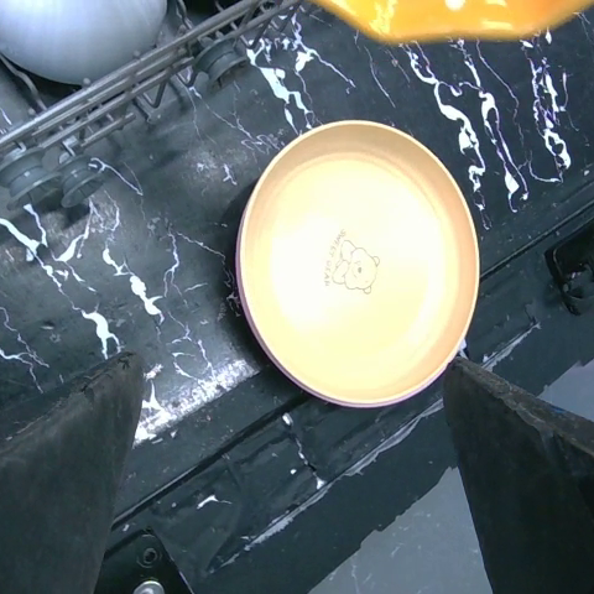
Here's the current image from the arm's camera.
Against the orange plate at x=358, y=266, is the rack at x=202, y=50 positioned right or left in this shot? Left.
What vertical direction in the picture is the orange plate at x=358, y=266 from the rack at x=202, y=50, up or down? Down.
